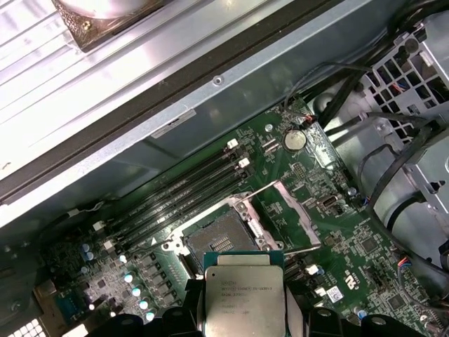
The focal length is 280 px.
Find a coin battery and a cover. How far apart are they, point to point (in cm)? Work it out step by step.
Coin battery: pixel (295, 141), depth ≈ 26.7 cm
Cover: pixel (299, 213), depth ≈ 26.2 cm
Offset across the image ≈ 6.8 cm
Depth offset = 26.7 - 26.2 = 0.5 cm
Total distance = √(offset across the image² + depth offset²) = √(6.8² + 0.5²) = 6.8 cm
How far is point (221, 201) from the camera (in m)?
0.27
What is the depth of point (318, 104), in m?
0.29
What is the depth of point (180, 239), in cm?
26.9
